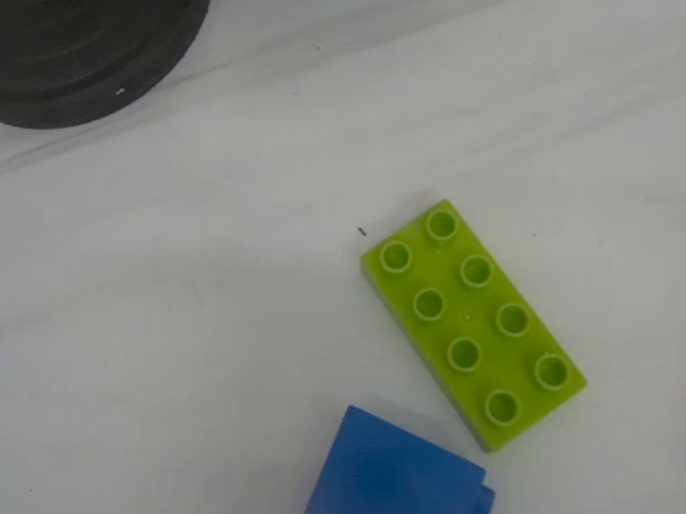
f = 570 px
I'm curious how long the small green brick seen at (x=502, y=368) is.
~2.5 in
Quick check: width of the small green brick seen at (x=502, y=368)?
~1.2 in
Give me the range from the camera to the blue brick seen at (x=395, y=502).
~5.7 in
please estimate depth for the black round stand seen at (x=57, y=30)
~7.6 in
